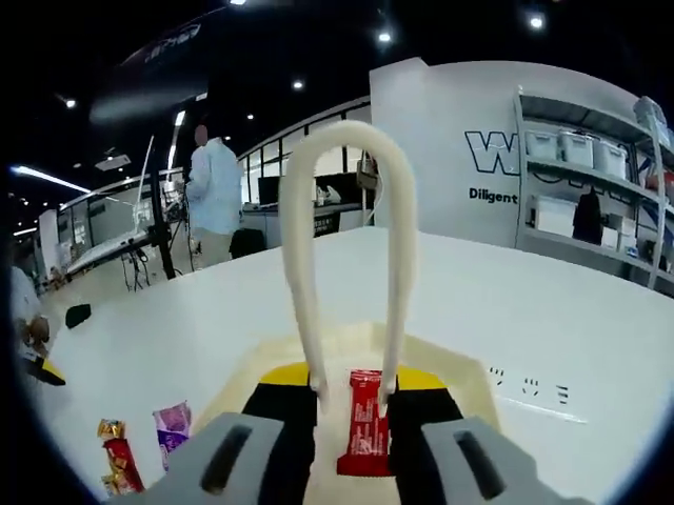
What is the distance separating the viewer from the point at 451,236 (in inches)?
95.16

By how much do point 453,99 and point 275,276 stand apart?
9.020ft

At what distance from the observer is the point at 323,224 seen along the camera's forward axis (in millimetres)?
2260

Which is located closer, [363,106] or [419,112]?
[419,112]

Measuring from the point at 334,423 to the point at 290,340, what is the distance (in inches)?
3.46

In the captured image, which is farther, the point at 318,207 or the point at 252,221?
the point at 252,221

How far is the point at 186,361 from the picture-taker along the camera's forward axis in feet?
0.615

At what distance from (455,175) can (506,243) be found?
971 millimetres

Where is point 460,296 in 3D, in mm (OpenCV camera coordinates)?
(179, 50, 325)

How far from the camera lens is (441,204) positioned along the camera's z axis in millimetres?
2372

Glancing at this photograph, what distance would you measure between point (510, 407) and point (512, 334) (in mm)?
120

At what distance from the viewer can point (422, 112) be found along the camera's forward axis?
6.687 feet

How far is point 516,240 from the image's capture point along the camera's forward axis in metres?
1.914

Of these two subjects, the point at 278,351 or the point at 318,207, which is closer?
the point at 278,351

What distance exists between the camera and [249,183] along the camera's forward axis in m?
5.142

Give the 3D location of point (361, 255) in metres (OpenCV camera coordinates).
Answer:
(0.030, -0.025, 0.558)

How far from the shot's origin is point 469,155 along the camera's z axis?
6.655 feet
